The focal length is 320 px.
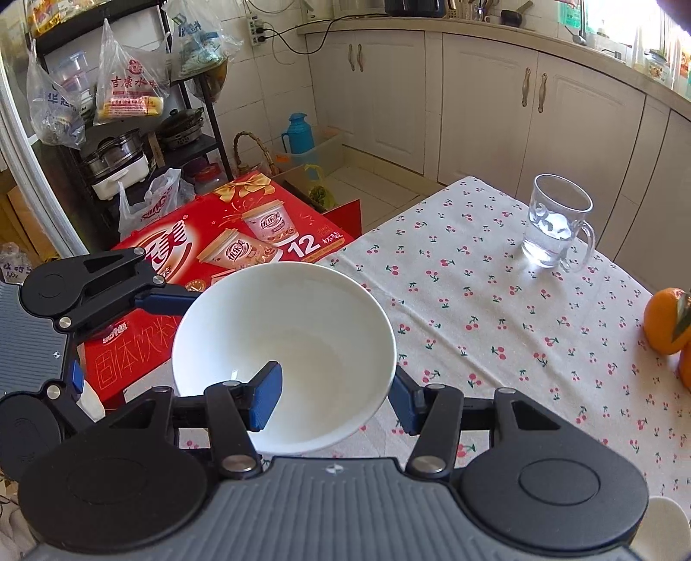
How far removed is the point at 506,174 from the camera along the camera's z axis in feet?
3.372

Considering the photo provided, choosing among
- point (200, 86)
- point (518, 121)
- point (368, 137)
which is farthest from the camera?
point (368, 137)

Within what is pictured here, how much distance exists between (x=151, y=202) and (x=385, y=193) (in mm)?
1058

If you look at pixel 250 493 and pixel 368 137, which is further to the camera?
pixel 368 137

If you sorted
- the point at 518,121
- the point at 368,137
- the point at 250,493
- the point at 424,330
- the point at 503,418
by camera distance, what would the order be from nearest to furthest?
1. the point at 250,493
2. the point at 503,418
3. the point at 424,330
4. the point at 518,121
5. the point at 368,137

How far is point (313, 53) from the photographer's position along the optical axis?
1363 mm

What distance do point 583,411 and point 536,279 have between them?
0.562 ft

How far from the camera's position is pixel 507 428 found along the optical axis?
69 mm

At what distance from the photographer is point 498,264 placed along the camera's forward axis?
35.7cm

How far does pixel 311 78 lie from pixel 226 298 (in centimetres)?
182.4

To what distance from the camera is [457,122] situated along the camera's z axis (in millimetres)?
1059

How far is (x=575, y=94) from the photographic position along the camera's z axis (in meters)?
0.622

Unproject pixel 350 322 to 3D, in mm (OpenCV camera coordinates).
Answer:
(8, 13, 156)

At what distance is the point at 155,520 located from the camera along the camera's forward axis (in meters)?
0.037

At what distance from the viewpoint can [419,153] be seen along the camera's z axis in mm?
1315

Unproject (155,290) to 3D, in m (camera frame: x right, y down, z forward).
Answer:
(-0.101, -0.004, 0.162)

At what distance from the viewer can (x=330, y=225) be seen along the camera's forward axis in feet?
1.553

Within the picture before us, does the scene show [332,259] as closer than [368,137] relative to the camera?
Yes

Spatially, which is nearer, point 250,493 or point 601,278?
point 250,493

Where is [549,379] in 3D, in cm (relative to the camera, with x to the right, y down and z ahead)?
(20.7, 8.0, 25.2)

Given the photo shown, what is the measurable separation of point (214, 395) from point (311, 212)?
0.442 m

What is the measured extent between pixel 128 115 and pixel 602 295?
128.5 centimetres

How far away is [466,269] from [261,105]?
5.125ft
